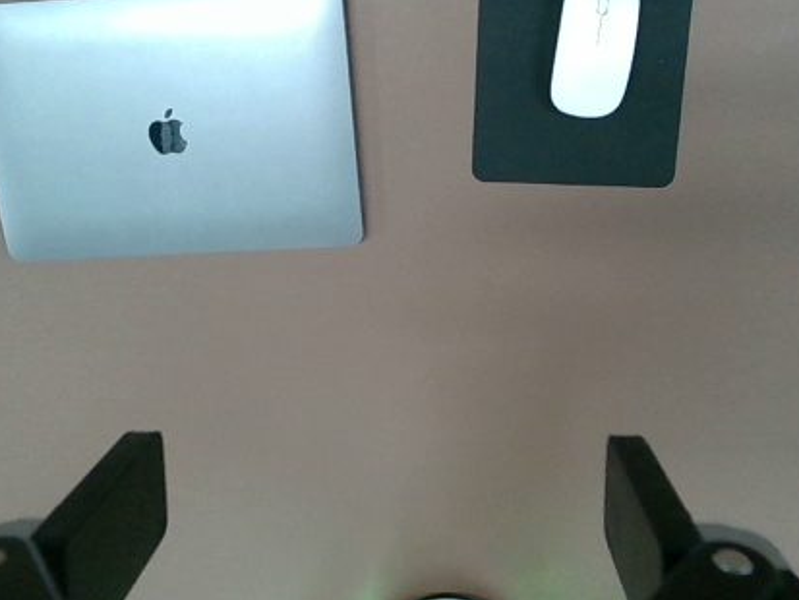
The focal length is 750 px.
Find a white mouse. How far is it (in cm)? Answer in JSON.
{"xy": [592, 43], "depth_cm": 55.4}
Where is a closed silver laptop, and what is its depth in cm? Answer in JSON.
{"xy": [165, 124], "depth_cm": 60.3}
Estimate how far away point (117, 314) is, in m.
0.653
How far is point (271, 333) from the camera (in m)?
0.654
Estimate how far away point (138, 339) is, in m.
0.659
